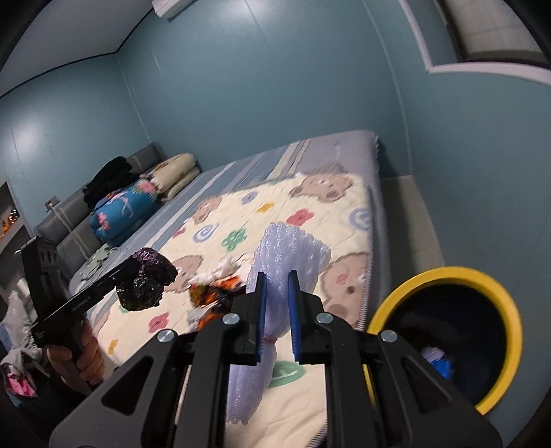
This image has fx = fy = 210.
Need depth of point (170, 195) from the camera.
1.78 metres

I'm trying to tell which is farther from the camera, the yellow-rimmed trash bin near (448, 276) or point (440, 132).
point (440, 132)

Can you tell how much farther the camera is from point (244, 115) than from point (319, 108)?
0.24 metres

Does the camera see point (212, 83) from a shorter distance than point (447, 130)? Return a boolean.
false

